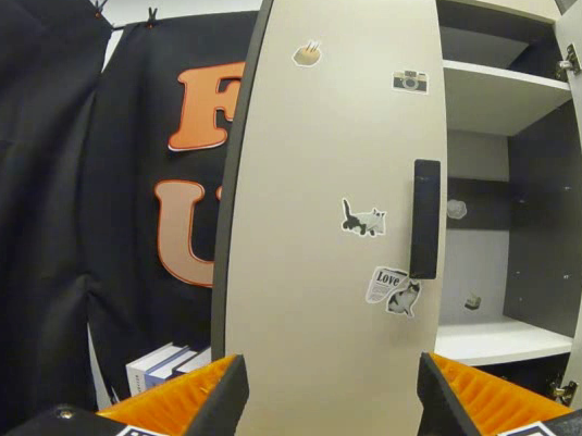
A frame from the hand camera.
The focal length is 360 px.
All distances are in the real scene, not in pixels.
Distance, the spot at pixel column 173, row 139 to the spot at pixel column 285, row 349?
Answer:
About 98.1 centimetres.
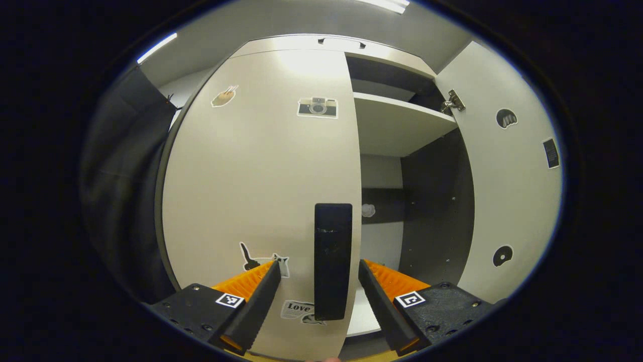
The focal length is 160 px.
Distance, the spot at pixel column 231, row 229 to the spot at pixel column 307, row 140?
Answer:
About 13.9 centimetres.
